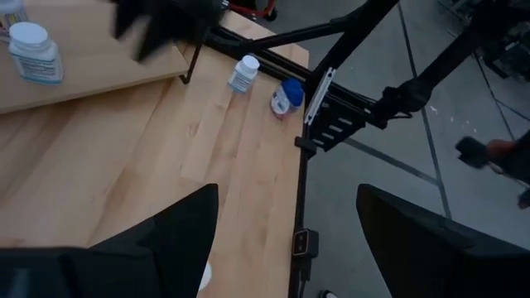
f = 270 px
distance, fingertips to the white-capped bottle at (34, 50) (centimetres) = 44.4
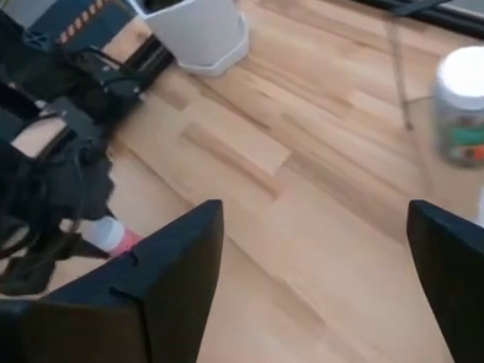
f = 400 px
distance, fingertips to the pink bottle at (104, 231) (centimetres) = 41.5
